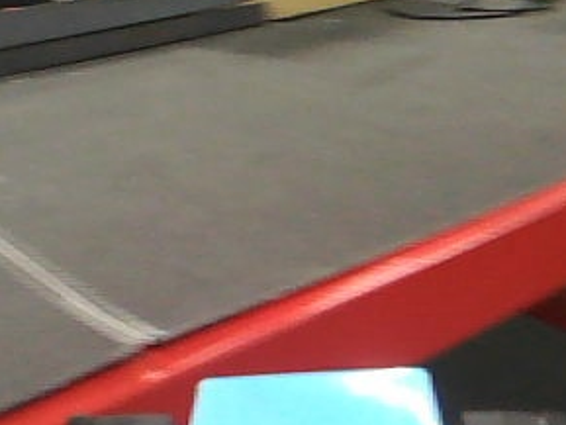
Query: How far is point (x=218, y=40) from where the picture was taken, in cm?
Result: roughly 167.0 centimetres
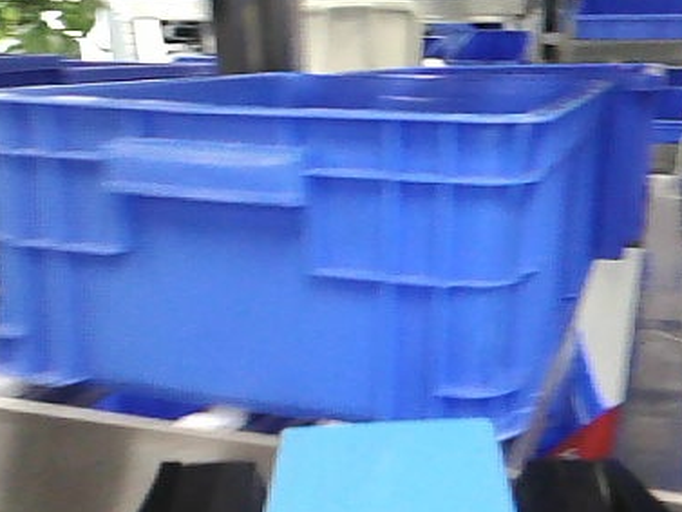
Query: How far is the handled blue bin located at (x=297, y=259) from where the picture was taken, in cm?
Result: roughly 44.7 centimetres
